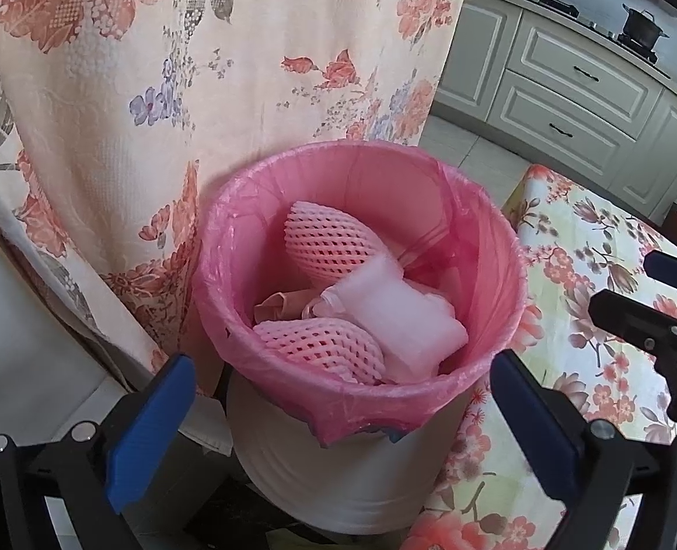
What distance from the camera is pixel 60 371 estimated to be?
0.189 metres

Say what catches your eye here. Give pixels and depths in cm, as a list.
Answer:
- floral cloth [199,45]: 18.7 cm
- pink bag liner [491,244]: 27.9 cm

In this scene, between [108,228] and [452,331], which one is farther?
[452,331]

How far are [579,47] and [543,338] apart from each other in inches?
61.16

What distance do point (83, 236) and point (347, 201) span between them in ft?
0.835

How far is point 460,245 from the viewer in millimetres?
312

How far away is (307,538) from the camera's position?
45.7 centimetres

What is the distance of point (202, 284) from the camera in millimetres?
204

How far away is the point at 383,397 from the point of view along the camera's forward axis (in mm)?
177

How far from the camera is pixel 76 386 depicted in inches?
8.08

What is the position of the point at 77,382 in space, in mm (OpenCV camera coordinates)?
(-191, 82, 205)

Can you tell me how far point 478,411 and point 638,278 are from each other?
32.3 cm

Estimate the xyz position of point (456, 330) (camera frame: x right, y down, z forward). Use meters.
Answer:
(0.091, 0.043, 0.267)

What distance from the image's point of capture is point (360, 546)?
0.414 metres

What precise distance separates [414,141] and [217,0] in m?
0.528

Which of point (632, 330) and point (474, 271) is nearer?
point (632, 330)

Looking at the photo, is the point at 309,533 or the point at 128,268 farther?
the point at 309,533

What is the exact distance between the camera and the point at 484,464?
0.227 meters
